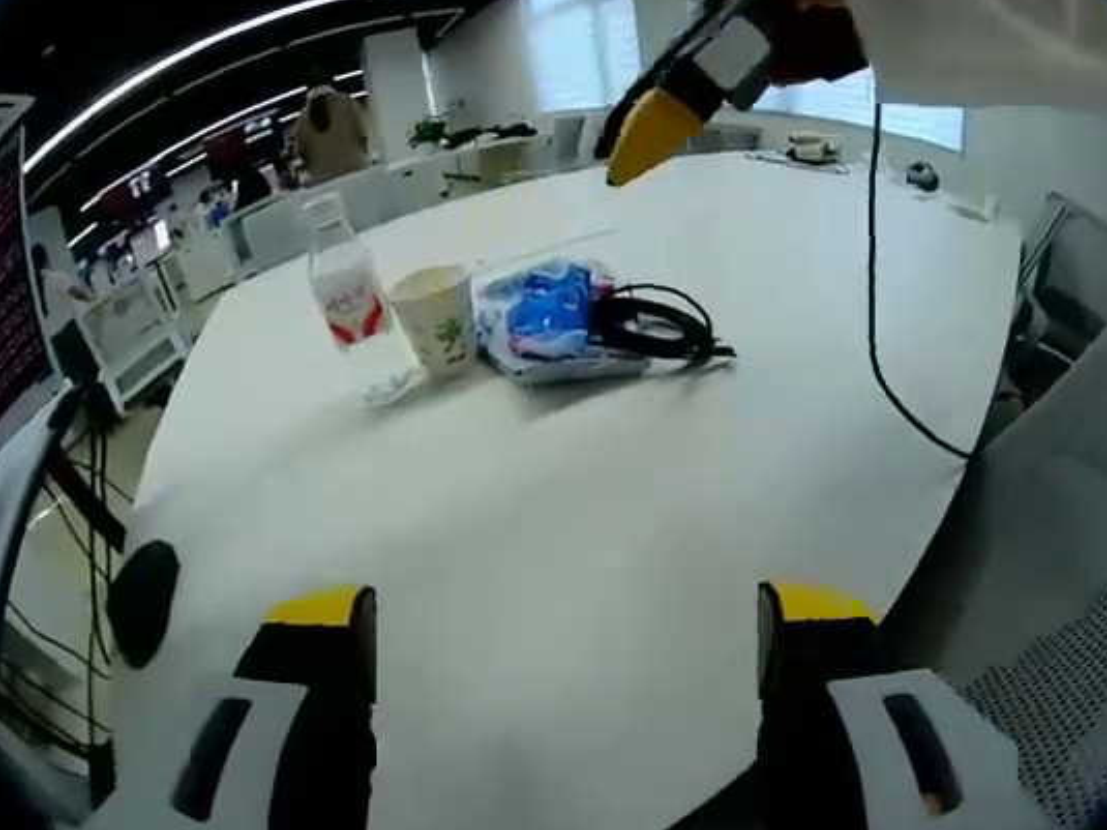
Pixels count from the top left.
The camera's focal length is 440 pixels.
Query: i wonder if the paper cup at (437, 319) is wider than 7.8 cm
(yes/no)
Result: no
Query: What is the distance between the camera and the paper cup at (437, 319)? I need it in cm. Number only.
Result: 32.9
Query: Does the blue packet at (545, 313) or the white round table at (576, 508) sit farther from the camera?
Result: blue packet
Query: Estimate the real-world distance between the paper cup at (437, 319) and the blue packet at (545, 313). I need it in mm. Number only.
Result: 102
